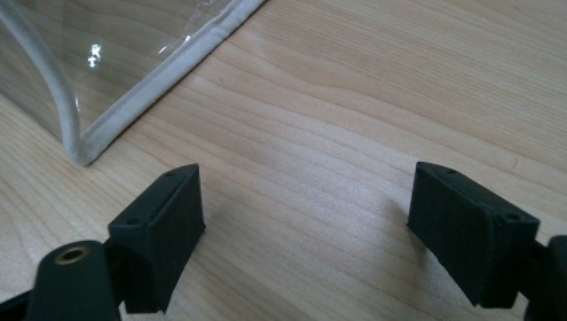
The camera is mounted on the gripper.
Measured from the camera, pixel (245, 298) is 9.5 cm away.
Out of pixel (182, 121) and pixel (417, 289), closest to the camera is pixel (417, 289).
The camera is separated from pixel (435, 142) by 12.5 cm.
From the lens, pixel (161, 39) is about 15.7 cm away.
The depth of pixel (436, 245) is 8.0 cm.
